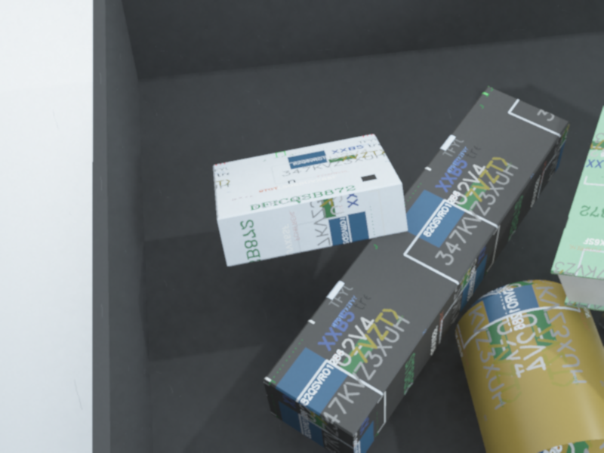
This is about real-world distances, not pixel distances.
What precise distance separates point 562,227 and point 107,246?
264 mm

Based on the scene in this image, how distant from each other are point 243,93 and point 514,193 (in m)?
0.205

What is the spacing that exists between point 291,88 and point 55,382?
0.231m

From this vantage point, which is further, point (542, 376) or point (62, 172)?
point (62, 172)

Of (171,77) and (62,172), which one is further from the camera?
(171,77)

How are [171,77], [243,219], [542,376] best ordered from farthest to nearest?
[171,77], [243,219], [542,376]

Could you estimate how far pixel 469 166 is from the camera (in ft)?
1.502

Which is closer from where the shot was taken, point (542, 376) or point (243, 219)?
point (542, 376)

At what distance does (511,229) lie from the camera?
468 millimetres

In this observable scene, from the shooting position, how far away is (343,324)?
0.415m

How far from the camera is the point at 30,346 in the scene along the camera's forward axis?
48.5 cm

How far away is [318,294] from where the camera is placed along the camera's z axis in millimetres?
497

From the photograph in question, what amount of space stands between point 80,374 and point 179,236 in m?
0.093

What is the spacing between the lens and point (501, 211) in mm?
442

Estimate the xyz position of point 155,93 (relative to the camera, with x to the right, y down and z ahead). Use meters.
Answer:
(-0.090, -0.082, 0.588)

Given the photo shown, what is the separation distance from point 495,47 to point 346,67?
0.097m

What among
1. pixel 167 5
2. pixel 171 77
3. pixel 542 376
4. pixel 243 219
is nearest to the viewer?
pixel 542 376

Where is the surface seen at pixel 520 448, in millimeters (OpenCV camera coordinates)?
(89, 91, 388)

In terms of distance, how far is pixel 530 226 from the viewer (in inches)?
20.55

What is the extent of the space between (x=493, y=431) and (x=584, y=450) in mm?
40

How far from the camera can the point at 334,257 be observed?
51.1 centimetres

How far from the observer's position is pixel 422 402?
459 mm

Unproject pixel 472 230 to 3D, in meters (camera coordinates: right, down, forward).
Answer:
(0.078, 0.002, 0.437)
